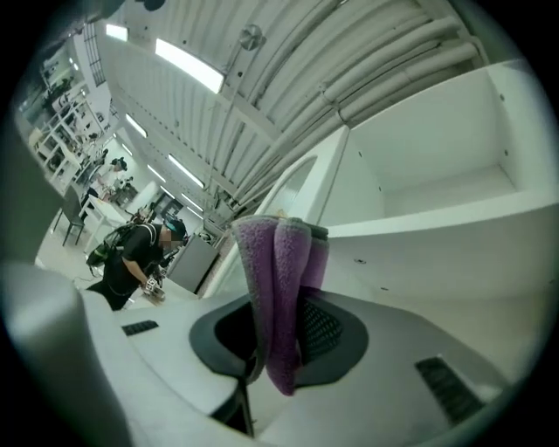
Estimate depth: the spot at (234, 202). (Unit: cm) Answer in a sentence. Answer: Looking through the camera, the spot at (234, 202) is about 283.2 centimetres away.
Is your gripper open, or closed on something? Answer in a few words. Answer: Closed on something
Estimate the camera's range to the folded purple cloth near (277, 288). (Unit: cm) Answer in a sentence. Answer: From where the picture was taken, the folded purple cloth near (277, 288) is about 8.4 centimetres away.
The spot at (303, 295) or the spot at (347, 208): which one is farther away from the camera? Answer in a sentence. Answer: Looking at the spot at (303, 295) and the spot at (347, 208), the one further back is the spot at (347, 208).
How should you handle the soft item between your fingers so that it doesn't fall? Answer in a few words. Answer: Keep a steady, gentle grip
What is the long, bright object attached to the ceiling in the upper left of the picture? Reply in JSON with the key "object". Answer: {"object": "ceiling light"}
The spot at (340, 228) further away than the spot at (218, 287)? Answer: nope
